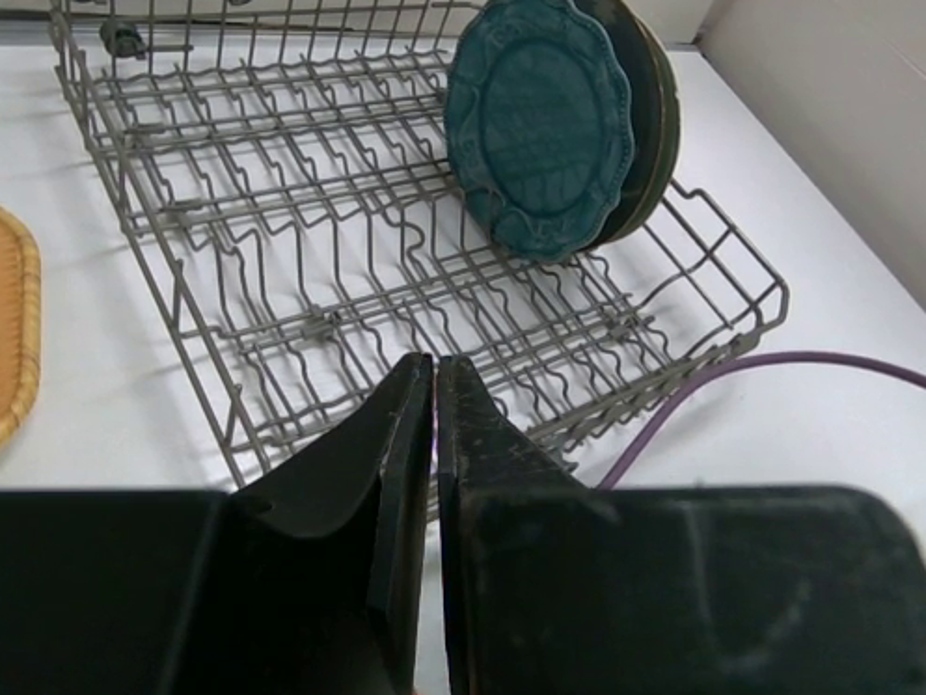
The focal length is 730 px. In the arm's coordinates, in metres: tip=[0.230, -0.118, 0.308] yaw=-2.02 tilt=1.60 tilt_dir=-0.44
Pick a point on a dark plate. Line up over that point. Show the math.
Dark plate: pixel (653, 109)
Going straight down, the gripper lands at: (267, 686)
Error right in the image ≈ 0.181 m
Error up in the image ≈ 0.324 m
Image right, in the arm's axes = (cos(yaw), sin(yaw)) = (cos(-2.02), sin(-2.02)) = (-0.434, -0.901)
Image up, in the arm's axes = (-sin(yaw), cos(yaw)) = (0.901, -0.434)
Move = error right · image right + error up · image up = 0.181 · (-0.434, -0.901) + 0.324 · (0.901, -0.434) = (0.213, -0.304) m
New position = tip + move = (0.230, -0.118) + (0.213, -0.304) = (0.443, -0.422) m
Length of the move = √(0.213² + (-0.304)²) = 0.371 m
Lined up already (within 0.02 m)? 0.371 ≥ 0.02, so no
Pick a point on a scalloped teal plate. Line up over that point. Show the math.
Scalloped teal plate: pixel (537, 122)
Going straight down, the gripper lands at: (267, 686)
Error right in the image ≈ 0.130 m
Error up in the image ≈ 0.376 m
Image right, in the arm's axes = (cos(yaw), sin(yaw)) = (cos(-2.02), sin(-2.02)) = (-0.434, -0.901)
Image up, in the arm's axes = (-sin(yaw), cos(yaw)) = (0.901, -0.434)
Move = error right · image right + error up · image up = 0.130 · (-0.434, -0.901) + 0.376 · (0.901, -0.434) = (0.282, -0.280) m
New position = tip + move = (0.230, -0.118) + (0.282, -0.280) = (0.512, -0.398) m
Length of the move = √(0.282² + (-0.280)²) = 0.397 m
Lined up already (within 0.02 m)? 0.397 ≥ 0.02, so no
